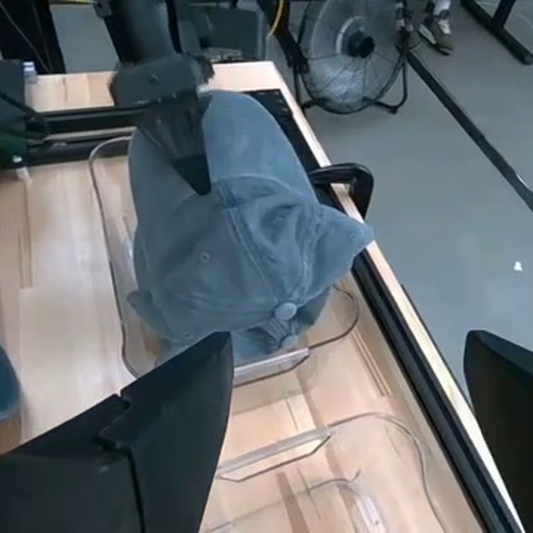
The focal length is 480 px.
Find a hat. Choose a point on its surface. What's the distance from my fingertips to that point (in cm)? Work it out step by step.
Where the fingertips would meet: at (359, 349), depth: about 10.9 cm
Hat: at (246, 249), depth: about 34.3 cm
Forward = object depth - fingertip depth = 34.3 - 10.9 = 23.4 cm
Right of the fingertips: about -5.8 cm
Down from the fingertips: about -3.2 cm
Distance = sqrt(forward^2 + right^2 + down^2) = sqrt(23.4^2 + (-5.8)^2 + (-3.2)^2) = 24.3 cm
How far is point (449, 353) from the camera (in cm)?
146.8
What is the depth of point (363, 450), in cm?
39.7
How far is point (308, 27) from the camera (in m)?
1.829
